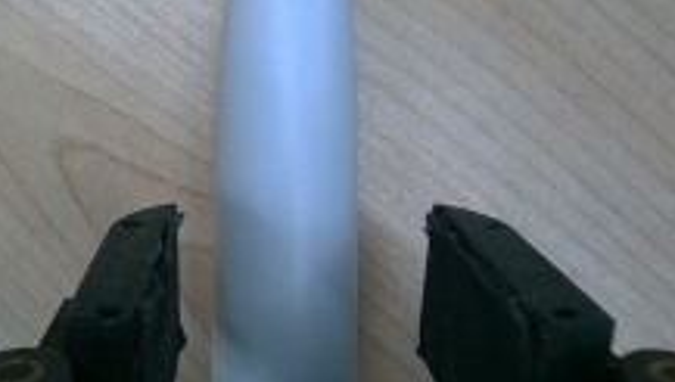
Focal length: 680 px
Is pixel 150,243 more in the foreground than pixel 297,128? True or false?
True.
What distance is pixel 390,271 from the camera at? [cm] Say it as you would aloud.
Thirteen centimetres.
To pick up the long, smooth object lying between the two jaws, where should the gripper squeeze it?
across its two long sides
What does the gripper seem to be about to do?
grasp the long pale object
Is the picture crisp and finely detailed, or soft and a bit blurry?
soft and a bit blurry
Need depth of pixel 125,72 from the camera. [cm] Say it as you would aloud.
Thirteen centimetres.
Is the spot at 287,215 set back farther from the camera than pixel 440,82? True or false?
False.
